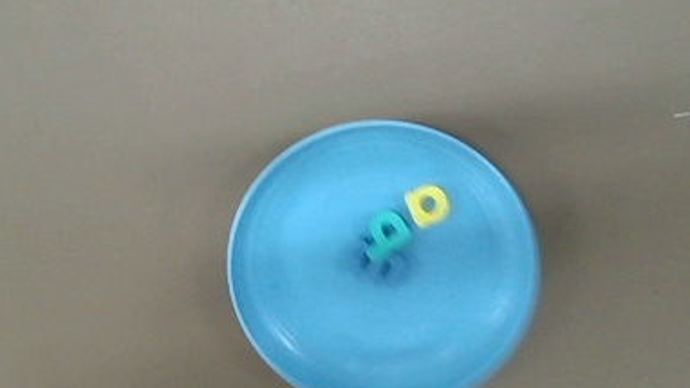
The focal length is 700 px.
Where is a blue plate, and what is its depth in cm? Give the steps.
Pixel: (403, 332)
Endpoints: (228, 267), (539, 267)
Size in the image = 539 - 228 = 311 px
Real size ≈ 19.7 cm
Distance from the camera = focal length · real size / size in the image = 700 · 19.7 / 311 = 44.3 cm
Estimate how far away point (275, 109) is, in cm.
45.5
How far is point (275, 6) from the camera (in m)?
0.440
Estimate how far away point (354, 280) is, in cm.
46.8
